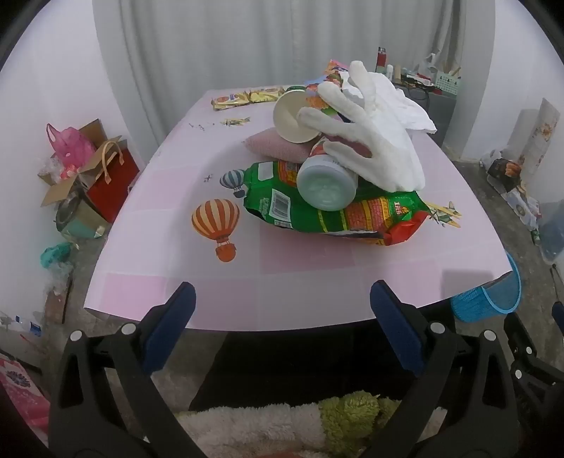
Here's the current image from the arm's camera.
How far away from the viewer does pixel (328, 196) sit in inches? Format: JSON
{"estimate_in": 9.1}
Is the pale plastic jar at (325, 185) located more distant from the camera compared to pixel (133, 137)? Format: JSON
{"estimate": false}
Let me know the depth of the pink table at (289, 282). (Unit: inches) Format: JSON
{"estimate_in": 8.2}
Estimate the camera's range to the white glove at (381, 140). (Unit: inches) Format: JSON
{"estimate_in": 7.7}
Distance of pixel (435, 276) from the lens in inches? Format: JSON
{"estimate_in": 7.6}
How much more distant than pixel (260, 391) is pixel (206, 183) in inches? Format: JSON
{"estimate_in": 5.6}
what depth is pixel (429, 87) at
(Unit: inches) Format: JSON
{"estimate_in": 34.3}
